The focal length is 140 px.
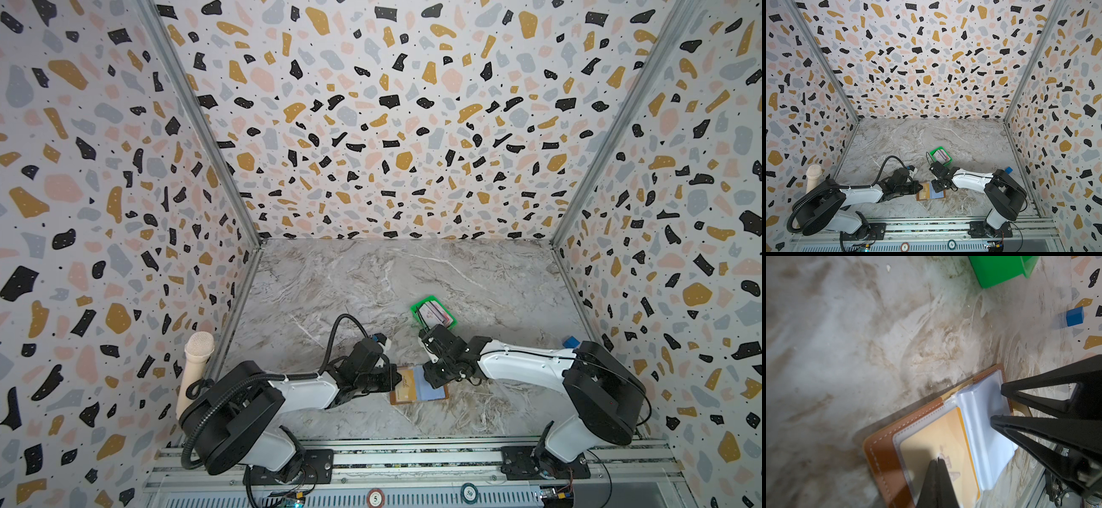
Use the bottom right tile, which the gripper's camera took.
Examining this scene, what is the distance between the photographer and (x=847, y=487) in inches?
2.90

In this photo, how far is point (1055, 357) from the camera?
0.316 meters

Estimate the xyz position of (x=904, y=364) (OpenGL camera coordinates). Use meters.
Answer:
(-0.019, 0.011, -0.096)

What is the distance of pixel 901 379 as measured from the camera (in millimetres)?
94

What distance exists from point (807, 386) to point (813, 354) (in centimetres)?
1.4

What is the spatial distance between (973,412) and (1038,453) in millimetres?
64

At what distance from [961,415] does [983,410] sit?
1.05 inches

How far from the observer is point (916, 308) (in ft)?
0.335

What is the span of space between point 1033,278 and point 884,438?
12.46 inches

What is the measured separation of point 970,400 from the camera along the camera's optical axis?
121 millimetres

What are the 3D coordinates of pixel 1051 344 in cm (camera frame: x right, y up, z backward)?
(25.4, 7.4, -30.2)

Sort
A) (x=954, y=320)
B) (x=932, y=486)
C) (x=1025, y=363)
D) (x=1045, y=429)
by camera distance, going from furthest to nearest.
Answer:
1. (x=1025, y=363)
2. (x=954, y=320)
3. (x=1045, y=429)
4. (x=932, y=486)

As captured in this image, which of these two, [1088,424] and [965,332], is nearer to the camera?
[1088,424]

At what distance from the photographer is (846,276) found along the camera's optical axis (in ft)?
0.254

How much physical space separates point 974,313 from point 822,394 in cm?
13.7

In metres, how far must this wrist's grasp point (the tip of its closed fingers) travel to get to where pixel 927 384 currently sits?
0.055

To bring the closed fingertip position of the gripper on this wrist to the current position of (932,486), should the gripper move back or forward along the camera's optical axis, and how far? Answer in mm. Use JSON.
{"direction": "back", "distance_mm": 23}

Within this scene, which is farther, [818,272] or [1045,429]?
[1045,429]

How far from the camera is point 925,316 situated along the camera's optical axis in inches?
4.19

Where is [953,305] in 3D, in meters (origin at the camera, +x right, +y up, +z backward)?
(0.017, 0.061, -0.124)

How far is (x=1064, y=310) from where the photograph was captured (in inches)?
14.63

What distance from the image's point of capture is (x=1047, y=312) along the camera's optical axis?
0.936ft

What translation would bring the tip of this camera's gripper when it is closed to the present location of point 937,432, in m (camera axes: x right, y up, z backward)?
(0.001, 0.021, -0.008)

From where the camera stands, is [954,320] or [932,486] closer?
[932,486]

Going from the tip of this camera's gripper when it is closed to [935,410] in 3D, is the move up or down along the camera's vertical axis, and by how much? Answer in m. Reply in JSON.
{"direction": "up", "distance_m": 0.036}

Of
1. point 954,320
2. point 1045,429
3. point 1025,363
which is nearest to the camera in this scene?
point 1045,429

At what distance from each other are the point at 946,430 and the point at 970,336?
8.5cm
